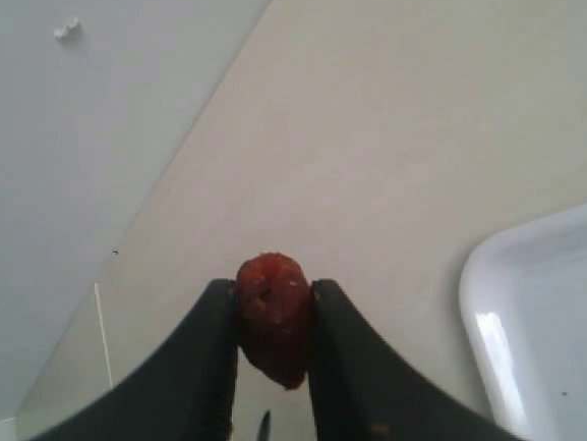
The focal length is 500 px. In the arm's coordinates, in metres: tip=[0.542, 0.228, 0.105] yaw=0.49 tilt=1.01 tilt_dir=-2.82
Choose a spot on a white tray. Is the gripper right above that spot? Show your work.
White tray: at (530, 280)
Spot straight below the gripper: (546, 231)
Gap right in the picture ~ -0.005 m
Gap up in the picture ~ -0.022 m
Picture right, in the arm's axes = (cos(yaw), sin(yaw)) = (cos(0.49), sin(0.49)) = (0.882, 0.471)
Picture up, in the arm's axes = (-sin(yaw), cos(yaw)) = (-0.471, 0.882)
Move = gap right * picture right + gap up * picture up = -0.005 * (0.882, 0.471) + (-0.022) * (-0.471, 0.882) = (0.006, -0.022) m
New position = tip + move = (0.542, 0.228) + (0.006, -0.022) = (0.548, 0.206) m
Length of the move = sqrt(0.006**2 + (-0.022)**2) = 0.023 m
Lined up (within 0.02 m)? 0.023 >= 0.02, so no
